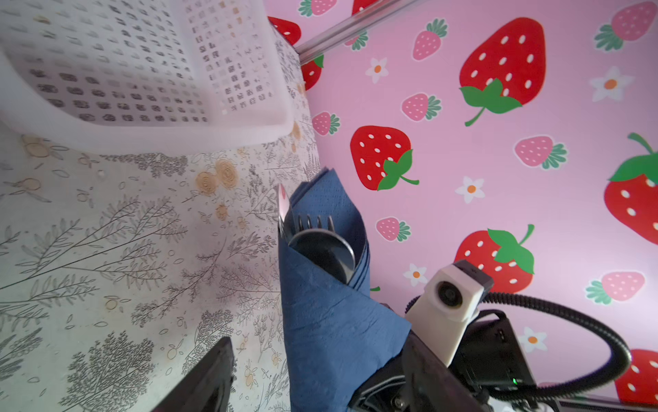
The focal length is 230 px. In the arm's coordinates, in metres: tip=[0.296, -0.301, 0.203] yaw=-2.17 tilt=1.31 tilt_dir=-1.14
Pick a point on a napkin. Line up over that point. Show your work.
Napkin: pixel (320, 321)
Going straight down, the gripper lands at: (85, 354)
Offset right in the image: about 0.025 m
Offset up in the image: about 0.012 m
Image right, in the arm's axes = (cos(yaw), sin(yaw)) = (cos(-2.17), sin(-2.17)) = (-0.564, -0.826)
Image up, in the arm's axes = (-sin(yaw), cos(yaw)) = (0.826, -0.564)
Move = offset right * image right + offset up * image up = 0.025 * (-0.564, -0.826) + 0.012 * (0.826, -0.564) = (-0.004, -0.027) m
Goal = tip + move = (0.296, -0.301) + (-0.004, -0.027) = (0.292, -0.328) m
Distance to move = sqrt((-0.004)^2 + (-0.027)^2) = 0.027 m
Lined up to begin with (within 0.02 m)? 0.027 >= 0.02, so no
